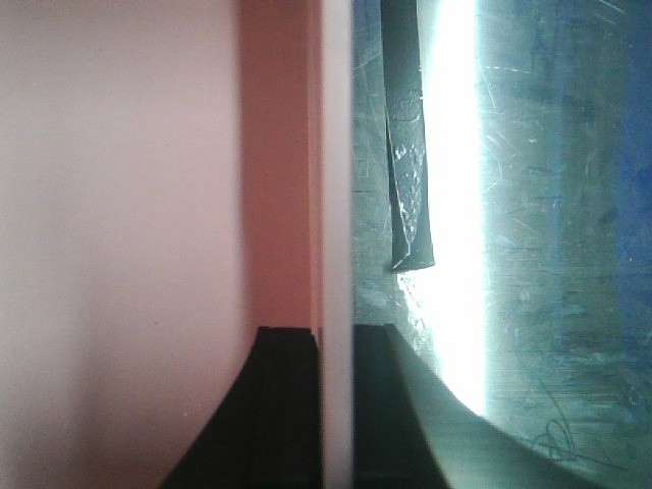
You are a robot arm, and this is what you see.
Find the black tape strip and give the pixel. x=408, y=153
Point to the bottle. Bottle not found
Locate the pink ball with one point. No pink ball in view
